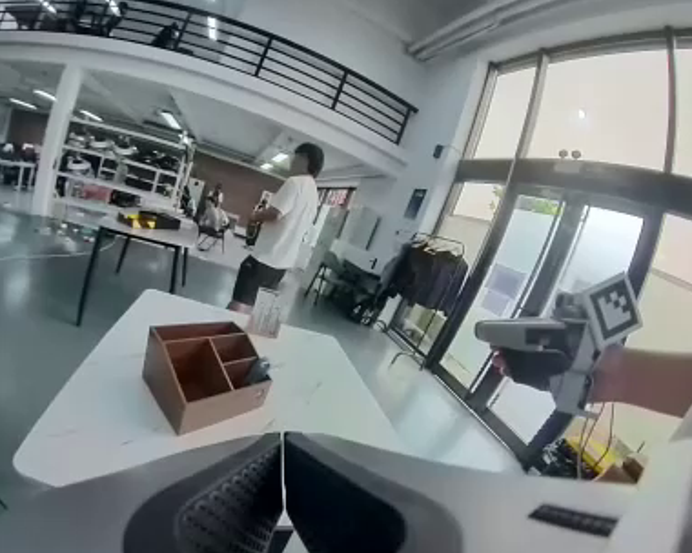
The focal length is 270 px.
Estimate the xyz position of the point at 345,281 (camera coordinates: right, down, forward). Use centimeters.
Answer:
(-1.1, 7.2, 451.6)

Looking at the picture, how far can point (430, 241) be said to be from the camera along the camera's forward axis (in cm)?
378.4

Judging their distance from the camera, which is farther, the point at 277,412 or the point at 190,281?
the point at 190,281

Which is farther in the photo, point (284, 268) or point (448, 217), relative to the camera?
point (448, 217)

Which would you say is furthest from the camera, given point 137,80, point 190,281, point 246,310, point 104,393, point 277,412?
point 137,80

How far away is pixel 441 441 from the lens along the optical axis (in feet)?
6.809

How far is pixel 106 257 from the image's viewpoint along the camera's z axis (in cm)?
243.9

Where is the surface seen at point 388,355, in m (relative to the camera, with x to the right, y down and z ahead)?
(0.554, 0.978, 3.423)

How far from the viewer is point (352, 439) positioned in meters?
0.532

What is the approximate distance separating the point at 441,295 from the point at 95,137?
5.335 meters

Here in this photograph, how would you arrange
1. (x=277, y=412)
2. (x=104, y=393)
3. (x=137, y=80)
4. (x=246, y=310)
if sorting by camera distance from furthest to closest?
(x=137, y=80), (x=246, y=310), (x=277, y=412), (x=104, y=393)

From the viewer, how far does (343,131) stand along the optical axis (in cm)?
411.6

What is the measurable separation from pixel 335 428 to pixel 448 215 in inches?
159.69

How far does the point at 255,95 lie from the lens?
11.335ft

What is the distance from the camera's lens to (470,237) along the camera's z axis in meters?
3.664

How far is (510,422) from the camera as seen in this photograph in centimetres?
246.8

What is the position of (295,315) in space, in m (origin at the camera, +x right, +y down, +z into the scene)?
(-0.617, 0.491, 3.391)

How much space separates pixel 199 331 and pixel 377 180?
524.7 centimetres

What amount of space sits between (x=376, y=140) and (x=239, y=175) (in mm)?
3079

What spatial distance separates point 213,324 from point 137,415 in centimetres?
23.7

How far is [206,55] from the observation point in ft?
10.524

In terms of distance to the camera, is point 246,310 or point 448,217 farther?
point 448,217

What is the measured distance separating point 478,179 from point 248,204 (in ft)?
14.486
